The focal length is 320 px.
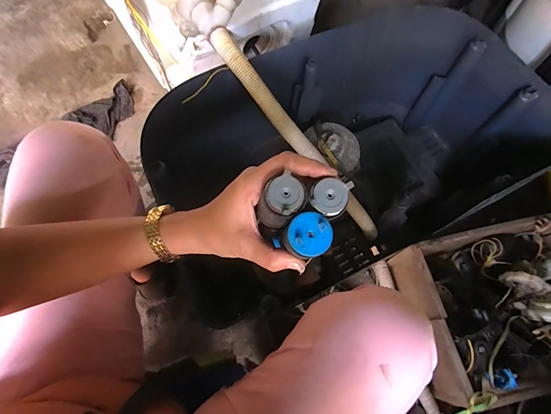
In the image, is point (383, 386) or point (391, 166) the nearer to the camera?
point (383, 386)

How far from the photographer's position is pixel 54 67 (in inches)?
39.77

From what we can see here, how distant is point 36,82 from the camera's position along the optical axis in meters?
0.98

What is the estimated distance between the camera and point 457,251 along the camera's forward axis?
2.635ft

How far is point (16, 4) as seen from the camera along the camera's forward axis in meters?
1.11

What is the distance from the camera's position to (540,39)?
0.80 metres

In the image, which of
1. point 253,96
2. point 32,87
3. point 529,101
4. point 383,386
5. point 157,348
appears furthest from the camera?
point 32,87

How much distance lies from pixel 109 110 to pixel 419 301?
961 mm

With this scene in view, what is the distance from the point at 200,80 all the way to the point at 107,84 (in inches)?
23.12

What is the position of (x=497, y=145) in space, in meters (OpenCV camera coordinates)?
(0.492, -0.136, 0.721)

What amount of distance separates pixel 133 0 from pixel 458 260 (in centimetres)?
108.9

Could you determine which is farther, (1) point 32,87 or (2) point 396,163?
(1) point 32,87

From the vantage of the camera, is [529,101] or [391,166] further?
[391,166]

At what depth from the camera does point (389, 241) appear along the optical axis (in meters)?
0.78

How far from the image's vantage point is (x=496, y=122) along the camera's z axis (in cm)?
71.8

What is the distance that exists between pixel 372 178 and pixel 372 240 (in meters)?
0.15

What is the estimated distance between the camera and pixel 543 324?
2.146ft

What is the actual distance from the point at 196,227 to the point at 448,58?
2.479 feet

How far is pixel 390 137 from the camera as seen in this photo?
0.90 meters

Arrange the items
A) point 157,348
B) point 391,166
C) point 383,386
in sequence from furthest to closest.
point 391,166 → point 157,348 → point 383,386

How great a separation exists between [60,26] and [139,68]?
1.103ft

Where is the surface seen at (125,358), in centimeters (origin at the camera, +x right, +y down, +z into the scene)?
(-19.7, 19.9, 42.7)

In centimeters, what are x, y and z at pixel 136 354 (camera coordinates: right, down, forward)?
(-18.9, 20.1, 44.2)
